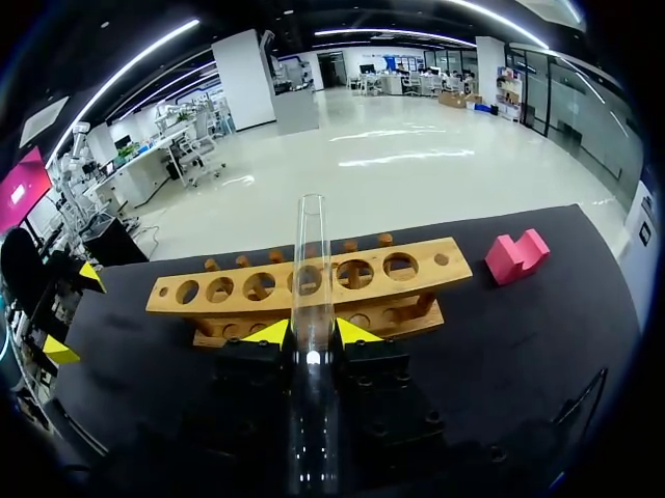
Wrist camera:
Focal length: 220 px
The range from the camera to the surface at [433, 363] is 14.4 cm.
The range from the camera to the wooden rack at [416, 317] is 16.9 cm.
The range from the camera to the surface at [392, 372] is 6.7 cm.
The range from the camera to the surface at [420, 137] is 258.8 cm.
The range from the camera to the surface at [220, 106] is 399.9 cm.
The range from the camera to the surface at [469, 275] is 11.1 cm.
